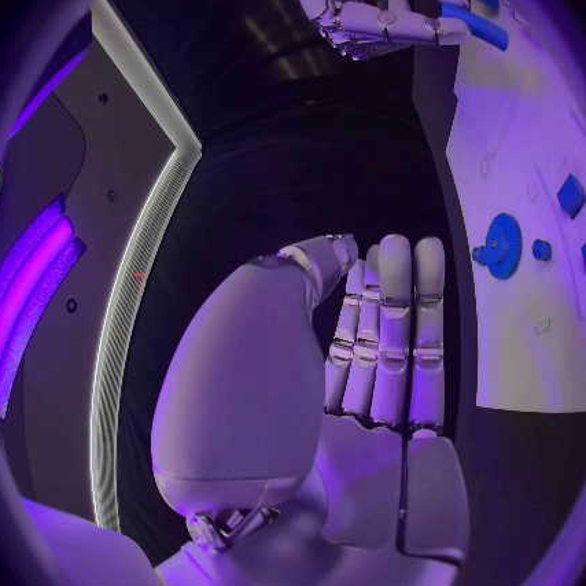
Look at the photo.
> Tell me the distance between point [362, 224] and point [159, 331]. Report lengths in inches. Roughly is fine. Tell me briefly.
~51 inches
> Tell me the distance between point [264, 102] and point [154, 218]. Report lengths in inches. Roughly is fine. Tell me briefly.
~45 inches
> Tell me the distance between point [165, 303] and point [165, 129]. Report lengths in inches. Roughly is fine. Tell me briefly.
~53 inches
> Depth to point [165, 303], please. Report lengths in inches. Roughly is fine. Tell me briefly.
Depth: 43 inches.
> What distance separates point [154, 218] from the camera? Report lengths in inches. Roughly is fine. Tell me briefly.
Close to 51 inches.
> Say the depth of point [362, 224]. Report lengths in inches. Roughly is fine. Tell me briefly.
The depth is 26 inches.
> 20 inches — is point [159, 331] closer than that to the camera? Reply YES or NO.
NO
